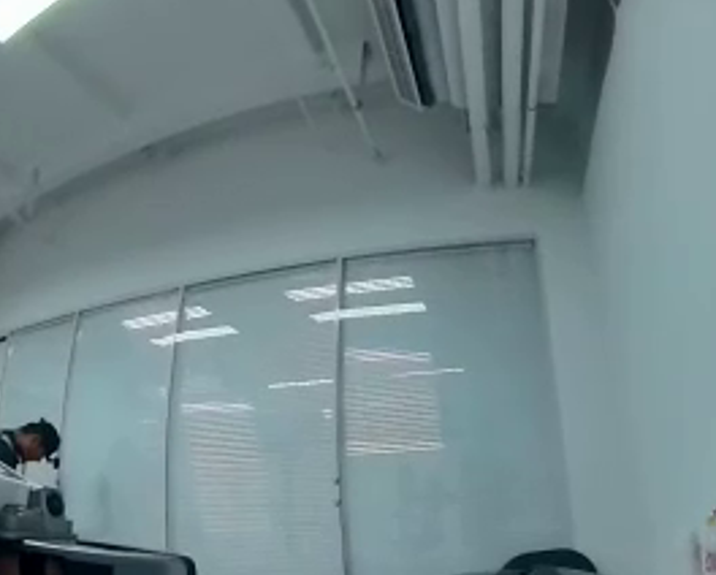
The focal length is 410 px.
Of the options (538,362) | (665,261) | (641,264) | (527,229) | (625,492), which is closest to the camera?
(665,261)

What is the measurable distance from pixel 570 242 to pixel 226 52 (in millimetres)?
2434

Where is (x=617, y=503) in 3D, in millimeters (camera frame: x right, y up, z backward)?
(1070, -945, -1367)

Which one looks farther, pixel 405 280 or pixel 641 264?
pixel 405 280

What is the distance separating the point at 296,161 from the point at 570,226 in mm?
1874

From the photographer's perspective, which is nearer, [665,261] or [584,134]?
[665,261]

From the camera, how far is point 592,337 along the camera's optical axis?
5.705 feet

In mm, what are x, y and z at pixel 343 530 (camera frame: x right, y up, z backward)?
(-147, -1167, -1883)

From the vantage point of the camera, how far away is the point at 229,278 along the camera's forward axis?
2.781 meters

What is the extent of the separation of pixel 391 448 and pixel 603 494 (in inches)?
41.20

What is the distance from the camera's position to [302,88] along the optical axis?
8.726 feet

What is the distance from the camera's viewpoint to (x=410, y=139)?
270.6cm

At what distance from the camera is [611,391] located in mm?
1585

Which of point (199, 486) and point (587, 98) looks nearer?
point (587, 98)

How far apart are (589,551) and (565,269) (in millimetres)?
1423

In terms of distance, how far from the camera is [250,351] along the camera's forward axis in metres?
2.501

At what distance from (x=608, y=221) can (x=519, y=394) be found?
92.5 centimetres

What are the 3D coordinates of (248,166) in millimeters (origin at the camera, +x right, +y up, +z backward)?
(-801, 852, -3144)

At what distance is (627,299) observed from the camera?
1.349m

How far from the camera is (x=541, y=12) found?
137.1cm

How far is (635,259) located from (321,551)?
1.986 metres

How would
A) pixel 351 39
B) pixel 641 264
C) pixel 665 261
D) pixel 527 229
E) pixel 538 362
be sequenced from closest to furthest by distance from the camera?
1. pixel 665 261
2. pixel 641 264
3. pixel 538 362
4. pixel 527 229
5. pixel 351 39

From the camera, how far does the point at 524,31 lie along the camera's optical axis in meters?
1.503
